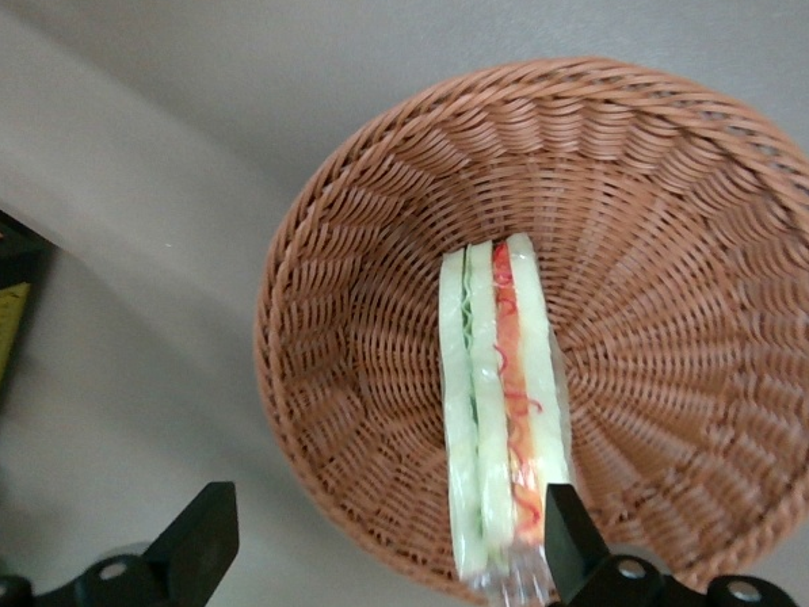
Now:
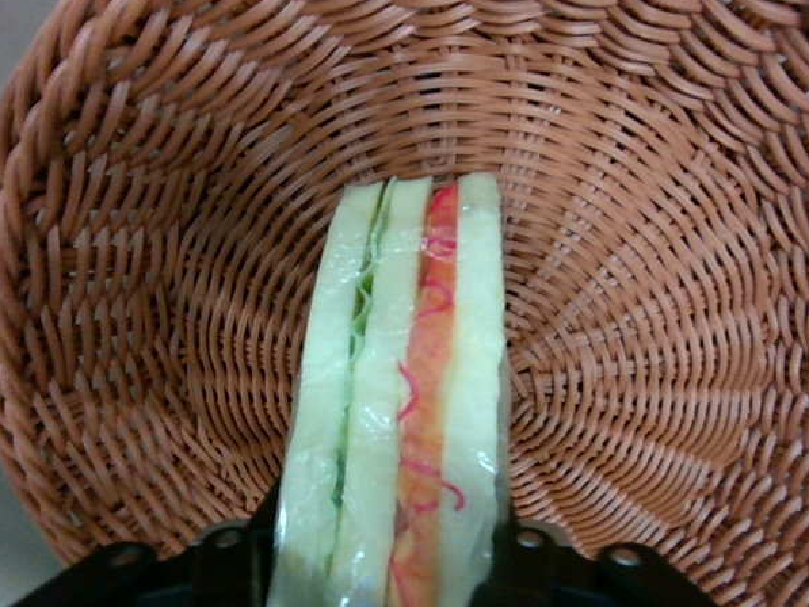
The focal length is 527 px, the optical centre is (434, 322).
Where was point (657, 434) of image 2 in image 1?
[666, 381]
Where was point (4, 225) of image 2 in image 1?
[276, 303]
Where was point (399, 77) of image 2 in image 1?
[465, 187]
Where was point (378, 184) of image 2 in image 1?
[461, 250]
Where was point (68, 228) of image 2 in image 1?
[299, 300]
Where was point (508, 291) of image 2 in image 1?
[548, 301]
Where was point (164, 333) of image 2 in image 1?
[344, 354]
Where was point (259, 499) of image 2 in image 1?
[410, 454]
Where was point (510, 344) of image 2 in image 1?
[555, 333]
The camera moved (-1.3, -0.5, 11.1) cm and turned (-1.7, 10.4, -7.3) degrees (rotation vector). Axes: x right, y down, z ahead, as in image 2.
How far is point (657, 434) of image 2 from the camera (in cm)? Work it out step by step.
Match in image 1: (666, 381)
Lens distortion: small
With the camera's turn undone = (666, 381) rotated by (1.7, -10.4, 7.3) degrees = (551, 384)
Disparity in x = 551 − 657 = -106 px
Pixels from centre = 551 − 434 = 117 px
Depth = (focal length × move right − pixels from centre × move ahead) ÷ disparity = (527 × (-1.3) − 117 × 11.1) ÷ (-106) = (-685.1 − 1298.7) ÷ (-106) = -1983.8 ÷ (-106) = 18.7 cm
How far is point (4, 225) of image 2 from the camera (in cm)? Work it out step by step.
Match in image 1: (276, 303)
Lens distortion: small
With the camera's turn undone = (276, 303) rotated by (1.7, -10.4, 7.3) degrees = (169, 257)
Disparity in x = 169 − 4 = 165 px
Pixels from centre = 169 − 434 = -265 px
Depth = (focal length × move right − pixels from centre × move ahead) ÷ disparity = (527 × (-1.3) − (-265) × 11.1) ÷ 165 = (-685.1 − (-2941.5)) ÷ 165 = 2256.4 ÷ 165 = 13.7 cm
